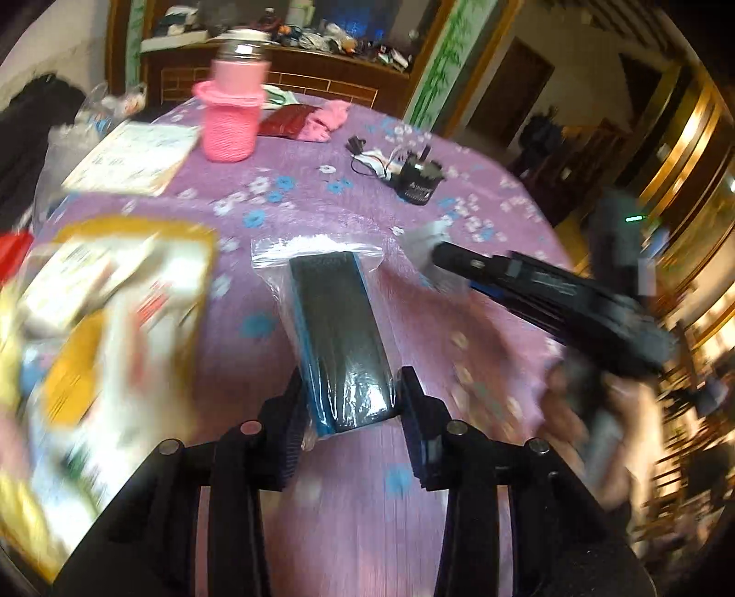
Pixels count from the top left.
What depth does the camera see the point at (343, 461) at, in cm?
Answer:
17.2 cm
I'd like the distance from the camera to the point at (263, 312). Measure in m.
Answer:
0.220 m
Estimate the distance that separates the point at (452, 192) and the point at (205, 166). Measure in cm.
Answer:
39.5 cm
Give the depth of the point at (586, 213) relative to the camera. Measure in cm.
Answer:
153.4 cm
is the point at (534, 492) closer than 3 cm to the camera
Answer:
Nope
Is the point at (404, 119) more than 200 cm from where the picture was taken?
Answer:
Nope
